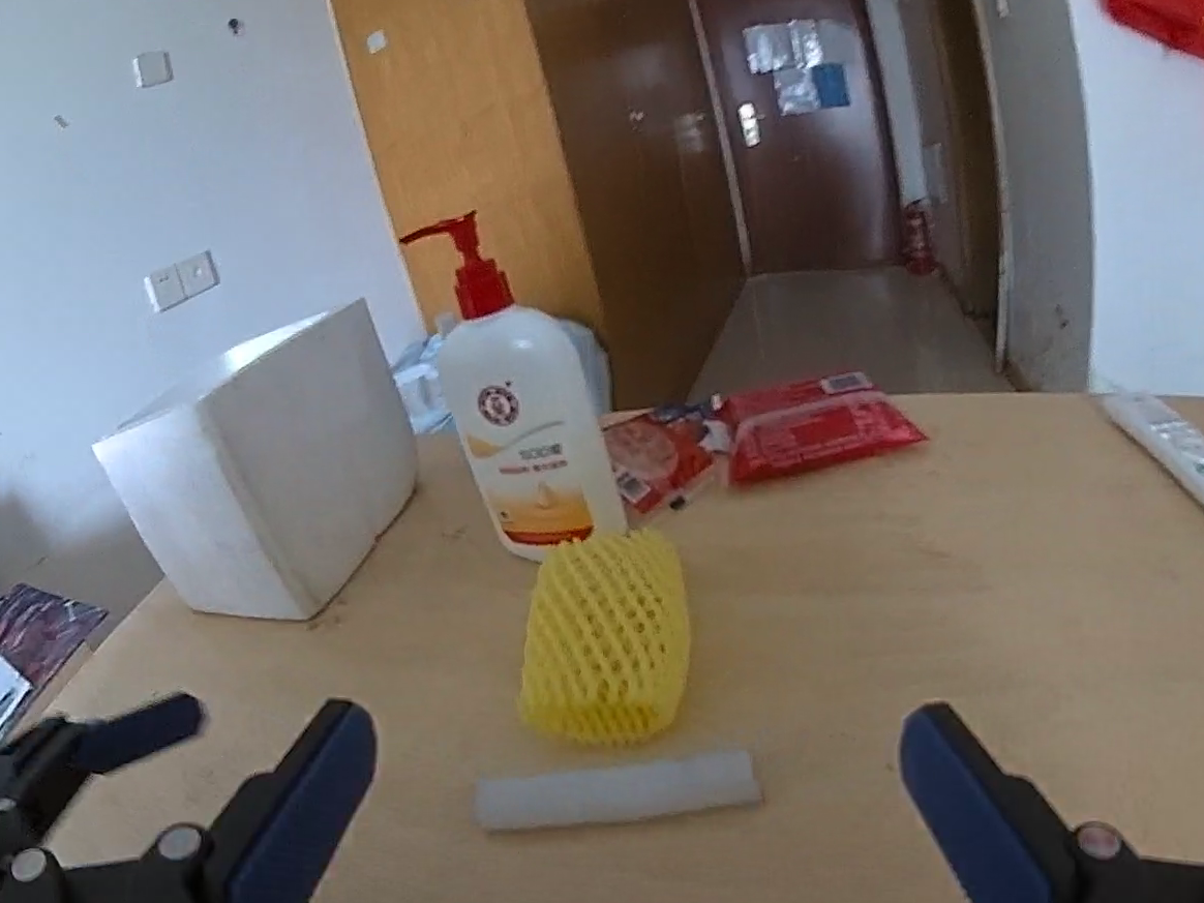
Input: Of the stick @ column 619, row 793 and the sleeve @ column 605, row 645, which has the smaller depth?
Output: The stick, by the look of it.
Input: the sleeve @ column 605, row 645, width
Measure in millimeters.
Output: Looks like 73 mm.
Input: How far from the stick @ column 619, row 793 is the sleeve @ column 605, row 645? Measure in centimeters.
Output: roughly 6.2 cm
